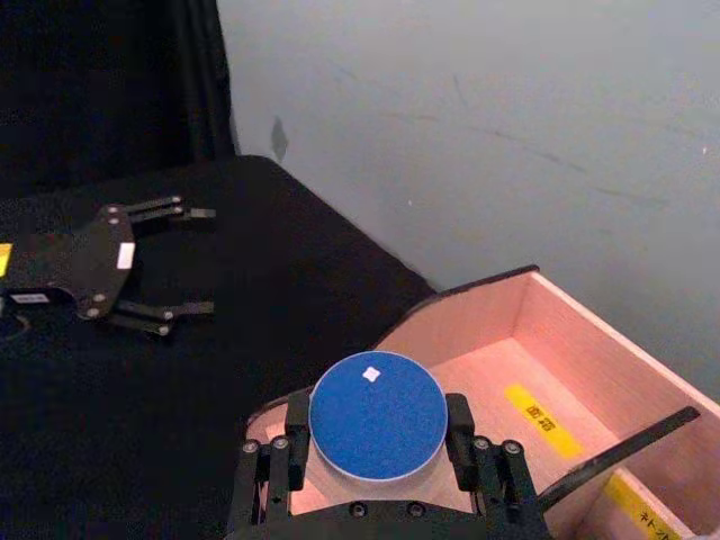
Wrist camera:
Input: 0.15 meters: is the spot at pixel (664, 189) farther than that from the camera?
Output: Yes
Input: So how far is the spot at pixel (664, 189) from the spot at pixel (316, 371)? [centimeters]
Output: Around 28.6 centimeters
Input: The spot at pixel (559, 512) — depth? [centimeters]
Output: Around 17.6 centimeters
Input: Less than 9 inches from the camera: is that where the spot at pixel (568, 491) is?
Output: Yes
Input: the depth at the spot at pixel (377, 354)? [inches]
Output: Around 6.4 inches
